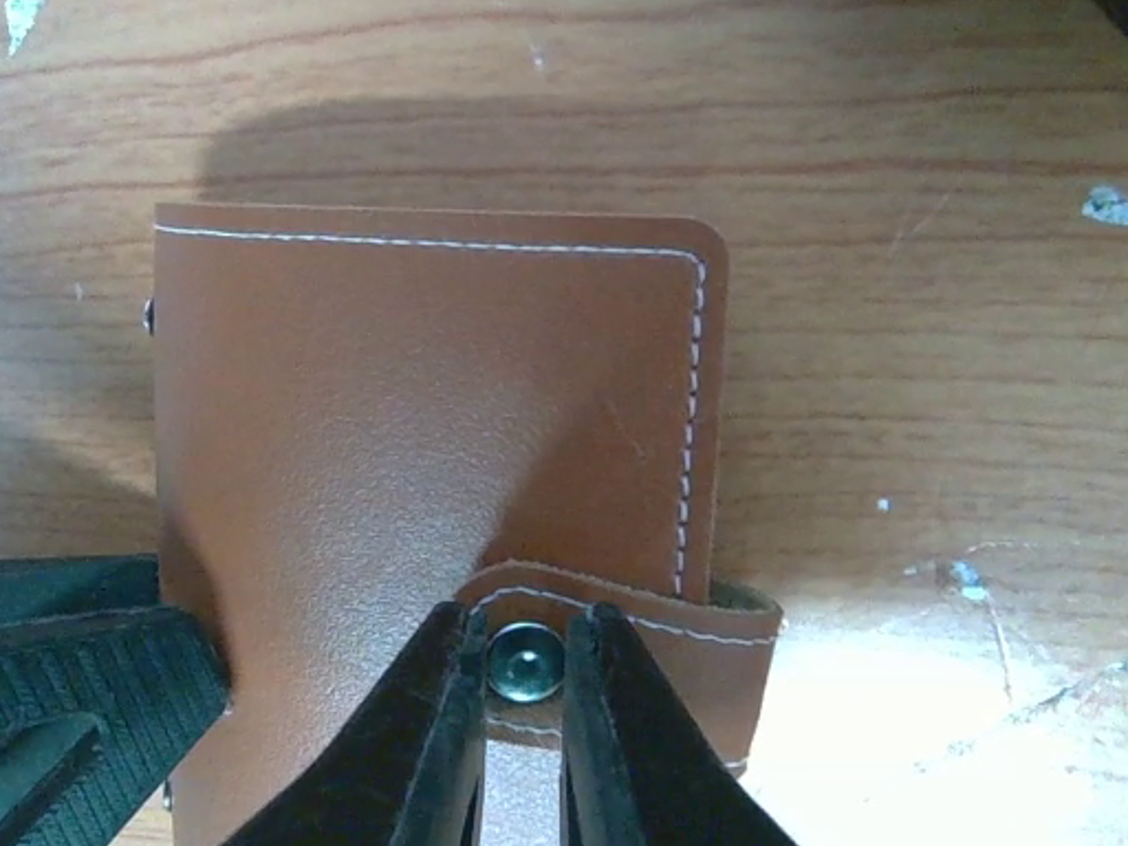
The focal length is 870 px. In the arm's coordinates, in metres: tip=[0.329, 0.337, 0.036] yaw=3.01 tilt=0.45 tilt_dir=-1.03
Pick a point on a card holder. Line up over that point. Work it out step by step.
Card holder: pixel (413, 417)
Where the gripper would land: (543, 625)
Gap right in the picture ≈ -0.018 m
Gap up in the picture ≈ 0.023 m
Picture right, in the arm's axes = (cos(yaw), sin(yaw)) = (cos(3.01), sin(3.01)) = (-0.991, 0.131)
Picture up, in the arm's axes = (-sin(yaw), cos(yaw)) = (-0.131, -0.991)
Move = gap right · picture right + gap up · picture up = -0.018 · (-0.991, 0.131) + 0.023 · (-0.131, -0.991) = (0.015, -0.025) m
New position = tip + move = (0.329, 0.337) + (0.015, -0.025) = (0.344, 0.312) m
Length of the move = √(0.015² + (-0.025)²) = 0.029 m
Lined up already (within 0.02 m)? 0.029 ≥ 0.02, so no
